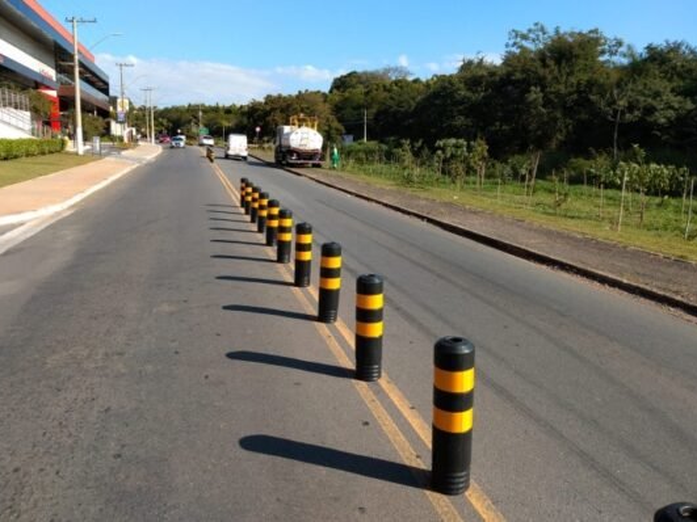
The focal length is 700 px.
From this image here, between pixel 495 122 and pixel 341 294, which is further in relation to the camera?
pixel 495 122

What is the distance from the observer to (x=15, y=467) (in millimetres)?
4187

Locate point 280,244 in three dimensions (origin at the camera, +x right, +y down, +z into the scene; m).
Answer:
(-1.08, -0.26, 11.08)

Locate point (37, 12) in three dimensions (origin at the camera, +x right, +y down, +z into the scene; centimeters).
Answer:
(-2526, -2019, 5668)

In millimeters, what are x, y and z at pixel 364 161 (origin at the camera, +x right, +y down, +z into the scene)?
(1248, -7878, 55766)

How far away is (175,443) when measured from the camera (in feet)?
14.9

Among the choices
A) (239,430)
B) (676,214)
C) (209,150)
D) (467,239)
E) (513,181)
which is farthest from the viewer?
(209,150)

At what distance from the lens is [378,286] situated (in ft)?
18.8

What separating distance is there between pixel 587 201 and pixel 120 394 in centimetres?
2639

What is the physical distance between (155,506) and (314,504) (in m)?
0.86

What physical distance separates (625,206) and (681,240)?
10.3 metres

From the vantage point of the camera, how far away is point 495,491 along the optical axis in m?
4.06

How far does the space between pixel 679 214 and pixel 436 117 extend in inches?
1766

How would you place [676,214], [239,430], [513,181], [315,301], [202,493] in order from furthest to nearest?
[513,181], [676,214], [315,301], [239,430], [202,493]

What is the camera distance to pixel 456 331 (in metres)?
7.54

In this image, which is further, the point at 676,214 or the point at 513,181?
the point at 513,181

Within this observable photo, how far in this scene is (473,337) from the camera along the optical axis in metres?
7.28

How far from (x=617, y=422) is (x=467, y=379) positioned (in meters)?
1.86

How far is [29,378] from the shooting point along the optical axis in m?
5.75

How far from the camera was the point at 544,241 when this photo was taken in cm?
1452

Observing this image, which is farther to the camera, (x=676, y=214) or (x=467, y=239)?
(x=676, y=214)

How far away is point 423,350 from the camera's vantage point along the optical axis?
22.1 feet

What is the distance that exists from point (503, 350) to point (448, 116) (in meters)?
60.6
